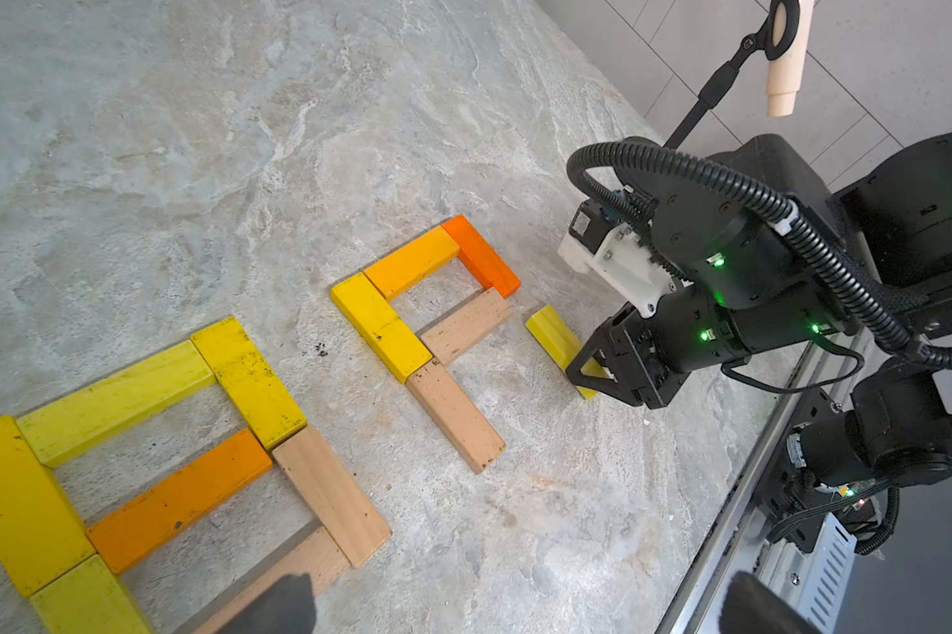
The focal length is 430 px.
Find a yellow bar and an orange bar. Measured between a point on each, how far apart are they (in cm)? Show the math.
Yellow bar: pixel (113, 405), depth: about 25.3 cm
Orange bar: pixel (203, 486), depth: about 25.3 cm
Difference across the image: about 6.9 cm
Depth difference = 25.3 - 25.3 = 0.0 cm
Distance = sqrt(difference across the image^2 + depth difference^2) = sqrt(6.9^2 + 0.0^2) = 6.9 cm
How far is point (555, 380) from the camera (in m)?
0.395
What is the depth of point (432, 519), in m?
0.305
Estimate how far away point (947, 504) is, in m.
0.526
